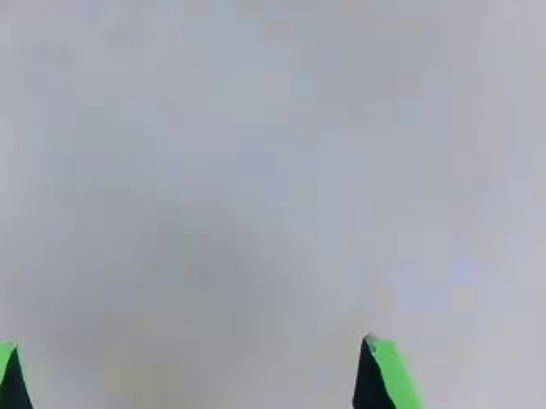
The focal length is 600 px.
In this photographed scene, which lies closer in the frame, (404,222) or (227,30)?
(227,30)

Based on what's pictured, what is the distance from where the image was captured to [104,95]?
1.096 feet

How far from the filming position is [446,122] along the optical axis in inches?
14.87

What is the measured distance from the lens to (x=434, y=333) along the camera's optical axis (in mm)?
384

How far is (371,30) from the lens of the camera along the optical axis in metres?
0.364

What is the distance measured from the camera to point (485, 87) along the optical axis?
382 millimetres

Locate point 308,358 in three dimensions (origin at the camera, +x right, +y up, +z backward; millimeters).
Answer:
(23, -95, -367)

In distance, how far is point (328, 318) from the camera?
14.50 inches

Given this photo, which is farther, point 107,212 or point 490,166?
point 490,166

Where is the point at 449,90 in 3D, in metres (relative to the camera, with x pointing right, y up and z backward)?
(0.116, 0.071, -0.377)

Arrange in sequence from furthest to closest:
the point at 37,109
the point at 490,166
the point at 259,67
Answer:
the point at 490,166 > the point at 259,67 > the point at 37,109

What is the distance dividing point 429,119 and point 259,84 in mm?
112

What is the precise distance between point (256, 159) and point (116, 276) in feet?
0.349

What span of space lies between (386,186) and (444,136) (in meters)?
0.052

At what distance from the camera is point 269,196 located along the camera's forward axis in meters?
0.357

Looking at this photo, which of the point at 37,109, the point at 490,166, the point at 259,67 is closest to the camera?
the point at 37,109

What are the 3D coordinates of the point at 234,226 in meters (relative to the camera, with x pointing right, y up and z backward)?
(-0.022, -0.013, -0.353)

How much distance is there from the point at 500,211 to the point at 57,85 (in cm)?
29.2

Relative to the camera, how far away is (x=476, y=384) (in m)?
0.394

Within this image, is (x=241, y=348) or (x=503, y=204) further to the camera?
(x=503, y=204)

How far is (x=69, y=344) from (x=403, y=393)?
266 millimetres

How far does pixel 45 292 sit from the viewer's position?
33.3cm

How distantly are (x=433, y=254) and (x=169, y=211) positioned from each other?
0.169m
